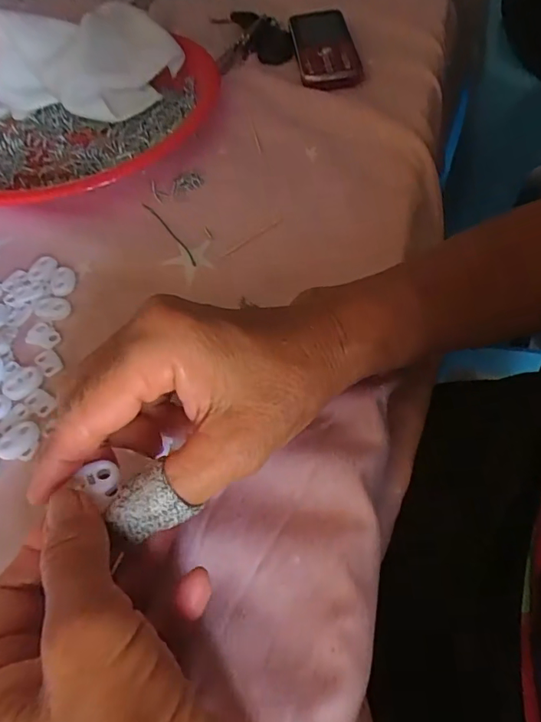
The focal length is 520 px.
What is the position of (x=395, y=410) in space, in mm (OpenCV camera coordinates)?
(69, 27, 283)

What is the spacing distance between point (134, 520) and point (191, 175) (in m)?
0.268

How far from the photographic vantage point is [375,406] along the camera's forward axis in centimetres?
25.8

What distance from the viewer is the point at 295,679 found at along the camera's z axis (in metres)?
0.200

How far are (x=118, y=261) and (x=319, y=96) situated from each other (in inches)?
8.79

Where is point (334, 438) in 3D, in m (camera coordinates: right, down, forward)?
(0.032, 0.038, 0.255)

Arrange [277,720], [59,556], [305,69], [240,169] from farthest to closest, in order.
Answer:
1. [305,69]
2. [240,169]
3. [277,720]
4. [59,556]

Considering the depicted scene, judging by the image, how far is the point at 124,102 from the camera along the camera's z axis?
1.385 ft

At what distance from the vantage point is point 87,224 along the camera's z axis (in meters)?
0.356

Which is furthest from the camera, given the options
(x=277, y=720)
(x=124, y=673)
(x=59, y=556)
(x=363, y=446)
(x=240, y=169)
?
(x=240, y=169)

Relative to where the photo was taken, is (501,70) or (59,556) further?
(501,70)

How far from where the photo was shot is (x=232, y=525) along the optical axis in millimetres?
236

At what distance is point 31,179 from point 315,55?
25.9cm

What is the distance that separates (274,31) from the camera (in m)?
0.480

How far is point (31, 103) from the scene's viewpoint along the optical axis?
433 mm

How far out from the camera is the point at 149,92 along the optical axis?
429mm

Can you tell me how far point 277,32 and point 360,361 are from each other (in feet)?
1.338

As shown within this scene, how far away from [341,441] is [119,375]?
0.115 metres

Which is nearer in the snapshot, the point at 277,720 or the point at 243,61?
the point at 277,720

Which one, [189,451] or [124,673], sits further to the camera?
[189,451]

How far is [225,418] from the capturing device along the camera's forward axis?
0.664 ft

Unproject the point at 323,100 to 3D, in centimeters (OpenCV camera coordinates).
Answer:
(4.4, -21.7, 42.0)

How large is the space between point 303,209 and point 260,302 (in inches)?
3.36
